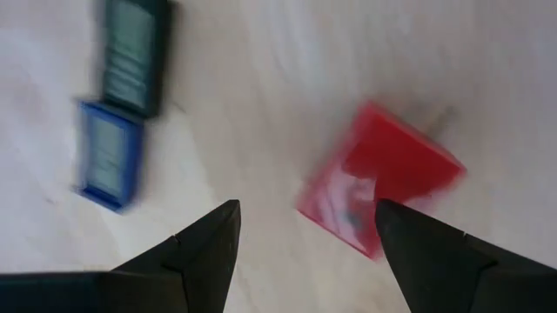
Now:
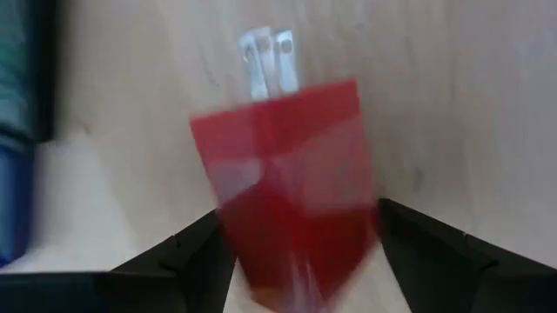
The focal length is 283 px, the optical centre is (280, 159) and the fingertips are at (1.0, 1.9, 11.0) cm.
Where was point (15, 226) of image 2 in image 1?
[129, 179]
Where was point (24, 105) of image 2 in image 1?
[145, 89]
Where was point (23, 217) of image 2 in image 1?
[133, 173]
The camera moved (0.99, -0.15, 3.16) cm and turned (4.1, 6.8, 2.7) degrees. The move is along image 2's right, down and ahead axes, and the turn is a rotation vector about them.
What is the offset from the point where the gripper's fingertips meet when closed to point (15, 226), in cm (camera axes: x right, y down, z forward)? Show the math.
Same point in image 1: (129, 179)
Lens distortion: small
Corrected for the turn = (129, 179) rotated by (-4.1, -6.8, -2.7) degrees = (83, 210)
Disparity in x = 83 − 15 = 68 px
Pixels from centre = 83 − 280 = -197 px
Depth = (focal length × move right − pixels from centre × move ahead) ÷ disparity = (283 × 0.99 − (-197) × 3.16) ÷ 68 = (280.17 − (-622.52)) ÷ 68 = 902.69 ÷ 68 = 13.3 cm
Right of the camera ≈ -12.6 cm
Down from the camera ≈ 3.2 cm
Offset = (right, down, depth) − fingertips = (-12.6, 3.2, 13.3) − (1.0, 1.9, 11.0) = (-13.6, 1.3, 2.3) cm
Between the fingers? no
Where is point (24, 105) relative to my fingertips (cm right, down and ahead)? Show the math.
Same point in image 1: (145, 89)
Lens distortion: small
Corrected for the turn = (145, 89) rotated by (-4.1, -6.8, -2.7) degrees = (101, 114)
Disparity in x = 101 − 24 = 77 px
Pixels from centre = 101 − 280 = -179 px
Depth = (focal length × move right − pixels from centre × move ahead) ÷ disparity = (283 × 0.99 − (-179) × 3.16) ÷ 77 = (280.17 − (-565.64)) ÷ 77 = 845.81 ÷ 77 = 11.0 cm
Right of the camera = (x − centre x) × depth ÷ focal length = (24 − 280) × 11.0 ÷ 283 = -10.0 cm
Down from the camera = (y − centre y) × depth ÷ focal length = (105 − 159) × 11.0 ÷ 283 = -2.1 cm
Offset = (right, down, depth) − fingertips = (-10.0, -2.1, 11.0) − (1.0, 1.9, 11.0) = (-11.0, -4.0, 0.0) cm
Between the fingers? no
